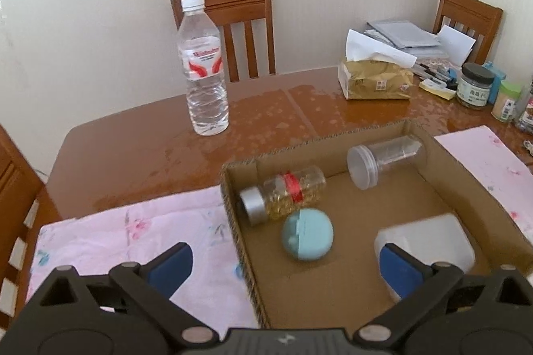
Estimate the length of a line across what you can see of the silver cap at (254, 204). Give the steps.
Physical size ≈ 3.9 cm
Endpoints: (248, 188), (261, 223)
Size in the image = √((261 - 248)² + (223 - 188)²) = 37 px
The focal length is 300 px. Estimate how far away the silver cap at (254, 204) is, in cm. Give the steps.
Depth = focal length · physical size / size in the image = 300 · 3.9 / 37 = 31.6 cm
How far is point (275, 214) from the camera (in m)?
0.310
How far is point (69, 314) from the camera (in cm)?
5.5
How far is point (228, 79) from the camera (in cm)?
118.9
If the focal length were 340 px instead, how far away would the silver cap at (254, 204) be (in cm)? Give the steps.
Depth = focal length · physical size / size in the image = 340 · 3.9 / 37 = 35.8 cm
